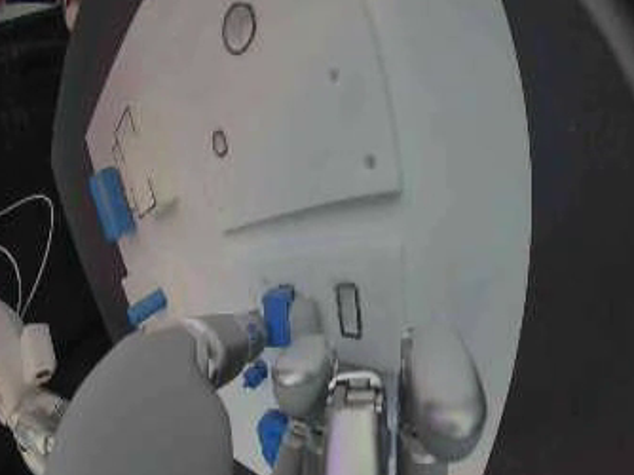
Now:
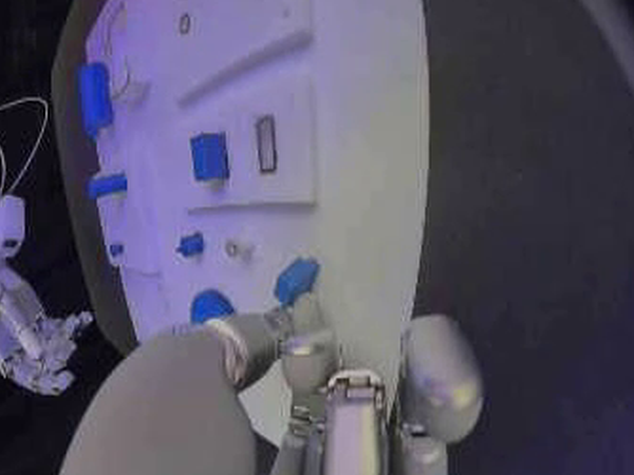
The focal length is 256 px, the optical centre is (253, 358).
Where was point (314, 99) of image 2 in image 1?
[401, 265]
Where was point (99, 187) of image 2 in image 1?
[139, 313]
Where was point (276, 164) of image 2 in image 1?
[361, 331]
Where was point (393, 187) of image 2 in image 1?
[480, 357]
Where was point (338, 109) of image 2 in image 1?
[429, 279]
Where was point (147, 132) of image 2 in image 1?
[185, 253]
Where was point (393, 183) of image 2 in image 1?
[480, 354]
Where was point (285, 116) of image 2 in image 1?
[371, 285]
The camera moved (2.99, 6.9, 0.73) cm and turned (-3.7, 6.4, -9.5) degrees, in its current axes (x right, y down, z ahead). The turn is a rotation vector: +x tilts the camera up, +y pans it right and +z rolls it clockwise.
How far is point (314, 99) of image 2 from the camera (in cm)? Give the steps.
In image 1: (401, 265)
Lens distortion: too large to triangulate
Estimated depth ~ 9.5 cm
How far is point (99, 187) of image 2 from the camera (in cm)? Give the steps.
In image 1: (139, 313)
Lens distortion: too large to triangulate
Estimated depth ~ 20.0 cm
